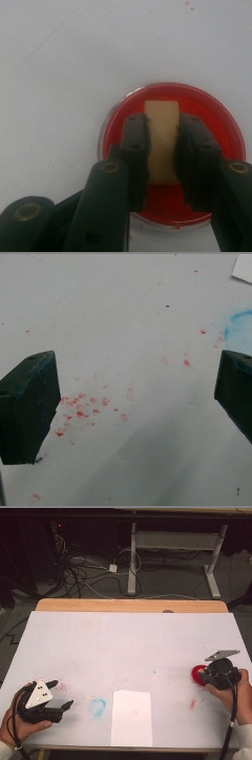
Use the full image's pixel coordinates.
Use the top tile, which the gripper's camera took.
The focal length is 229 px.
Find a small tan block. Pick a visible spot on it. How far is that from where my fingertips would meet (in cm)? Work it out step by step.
Where the fingertips would meet: at (160, 139), depth ≈ 11.2 cm
Small tan block: at (162, 110), depth ≈ 10.0 cm
Forward = object depth − fingertip depth = 10.0 − 11.2 = -1.2 cm
Right of the fingertips ≈ 0.0 cm
Down from the fingertips ≈ -1.3 cm
Distance = √(forward² + right² + down²) = √((-1.2)² + 0.0² + (-1.3)²) = 1.8 cm
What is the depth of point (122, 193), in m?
0.061
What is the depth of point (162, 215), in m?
0.108
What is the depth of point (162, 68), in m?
0.152
